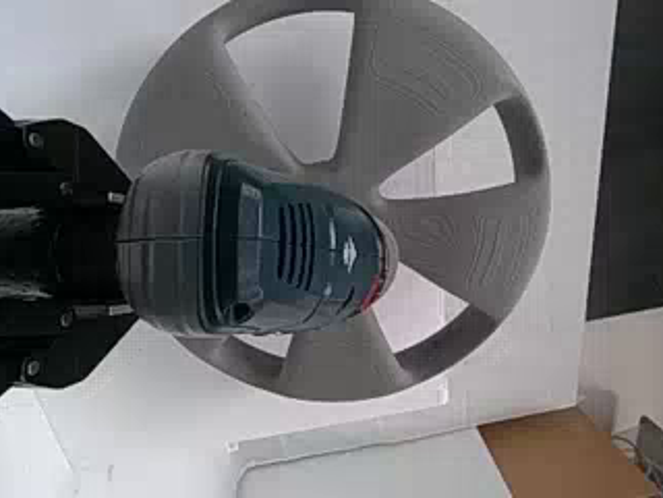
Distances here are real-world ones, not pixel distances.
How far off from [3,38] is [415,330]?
0.411 metres

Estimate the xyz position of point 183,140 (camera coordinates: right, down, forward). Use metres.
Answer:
(-0.090, -0.066, 0.268)

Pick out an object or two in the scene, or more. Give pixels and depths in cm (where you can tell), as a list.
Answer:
- drill (297, 243)
- spoked wheel (442, 63): 24.9 cm

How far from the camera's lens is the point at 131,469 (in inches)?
22.76

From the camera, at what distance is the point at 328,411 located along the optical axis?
0.457 meters

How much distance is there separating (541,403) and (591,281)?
1.203 ft

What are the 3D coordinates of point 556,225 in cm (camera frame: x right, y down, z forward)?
(52.8, -5.6, 106.3)

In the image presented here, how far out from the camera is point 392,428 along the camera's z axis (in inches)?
47.65

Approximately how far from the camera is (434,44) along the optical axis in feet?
0.807

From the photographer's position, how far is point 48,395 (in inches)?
16.18

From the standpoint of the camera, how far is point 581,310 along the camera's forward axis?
116.3cm

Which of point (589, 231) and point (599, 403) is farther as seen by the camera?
point (599, 403)

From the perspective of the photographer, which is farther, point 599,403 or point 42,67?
point 599,403

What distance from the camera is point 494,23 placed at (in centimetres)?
88.2

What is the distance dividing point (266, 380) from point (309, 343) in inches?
1.99

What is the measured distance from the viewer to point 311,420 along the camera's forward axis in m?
0.458

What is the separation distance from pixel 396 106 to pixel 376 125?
0.63 inches

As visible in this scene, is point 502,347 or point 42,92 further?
point 502,347
